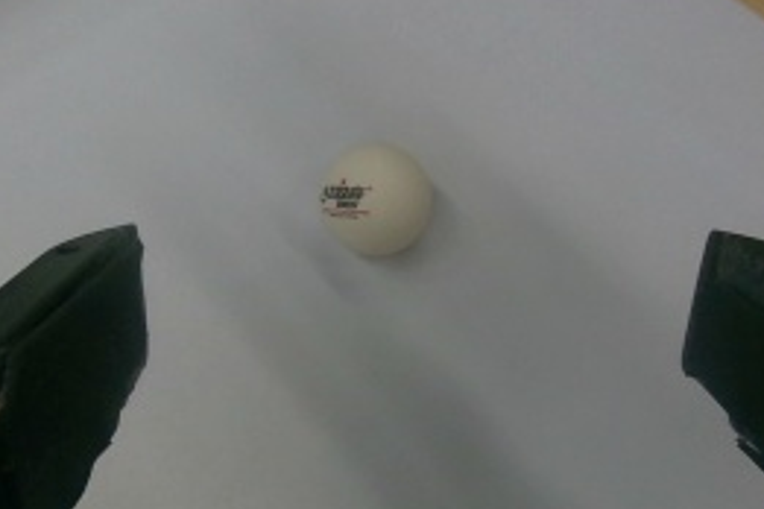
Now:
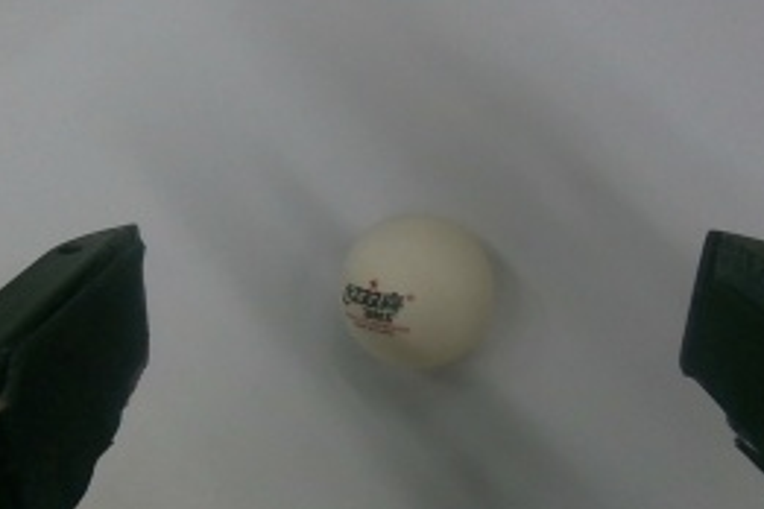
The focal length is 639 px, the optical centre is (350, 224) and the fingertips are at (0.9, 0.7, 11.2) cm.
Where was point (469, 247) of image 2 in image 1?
[409, 164]
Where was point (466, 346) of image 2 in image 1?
[411, 234]
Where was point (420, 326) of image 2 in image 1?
[377, 209]
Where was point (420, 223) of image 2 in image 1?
[375, 146]
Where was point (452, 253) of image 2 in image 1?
[396, 164]
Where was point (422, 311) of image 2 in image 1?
[378, 198]
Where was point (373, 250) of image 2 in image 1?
[341, 164]
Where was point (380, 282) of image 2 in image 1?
[348, 179]
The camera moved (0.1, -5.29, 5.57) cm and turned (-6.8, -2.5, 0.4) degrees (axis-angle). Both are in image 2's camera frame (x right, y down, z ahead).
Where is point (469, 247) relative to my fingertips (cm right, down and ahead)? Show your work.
Same point in image 1: (409, 164)
Lens distortion: small
With the camera's turn undone = (409, 164) rotated by (6.8, 2.5, -0.4) degrees = (438, 85)
Parallax in y = 85 − 247 = -162 px
Pixels from centre = 85 − 224 = -139 px
Depth = (focal length × move down − pixels from centre × move ahead) / parallax = (639 × (-5.29) − (-139) × 5.57) / (-162) = (-3380.31 − (-774.23)) / (-162) = -2606.08 / (-162) = 16.1 cm
Right of the camera = (x − centre x) × depth / focal length = (469 − 350) × 16.1 / 639 = 3.0 cm
Down from the camera = (y − centre y) × depth / focal length = (247 − 224) × 16.1 / 639 = 0.6 cm
Offset = (right, down, depth) − fingertips = (3.0, 0.6, 16.1) − (0.9, 0.7, 11.2) = (2.1, -0.1, 4.9) cm
Between the fingers? no
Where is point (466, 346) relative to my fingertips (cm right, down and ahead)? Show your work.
Same point in image 1: (411, 234)
Lens distortion: small
With the camera's turn undone = (411, 234) rotated by (6.8, 2.5, -0.4) degrees = (440, 157)
Parallax in y = 157 − 346 = -189 px
Pixels from centre = 157 − 224 = -67 px
Depth = (focal length × move down − pixels from centre × move ahead) / parallax = (639 × (-5.29) − (-67) × 5.57) / (-189) = (-3380.31 − (-373.19)) / (-189) = -3007.12 / (-189) = 15.9 cm
Right of the camera = (x − centre x) × depth / focal length = (466 − 350) × 15.9 / 639 = 2.9 cm
Down from the camera = (y − centre y) × depth / focal length = (346 − 224) × 15.9 / 639 = 3.0 cm
Offset = (right, down, depth) − fingertips = (2.9, 3.0, 15.9) − (0.9, 0.7, 11.2) = (2.0, 2.3, 4.7) cm
Between the fingers? no
